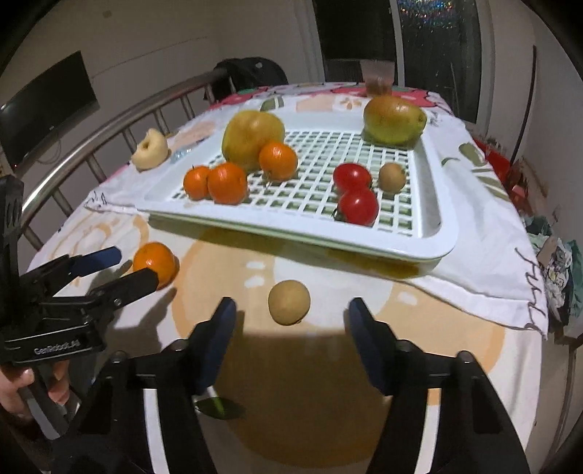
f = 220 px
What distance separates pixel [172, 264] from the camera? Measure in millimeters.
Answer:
The camera is 171 mm from pixel [172, 264].
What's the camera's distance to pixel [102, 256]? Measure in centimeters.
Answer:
That's 15.9 cm.
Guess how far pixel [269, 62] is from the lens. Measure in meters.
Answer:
About 0.872 m from the camera.
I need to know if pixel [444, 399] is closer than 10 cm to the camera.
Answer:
Yes
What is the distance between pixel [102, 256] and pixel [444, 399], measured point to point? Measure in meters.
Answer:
That's roughly 0.263 m.
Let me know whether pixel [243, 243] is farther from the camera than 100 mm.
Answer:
Yes
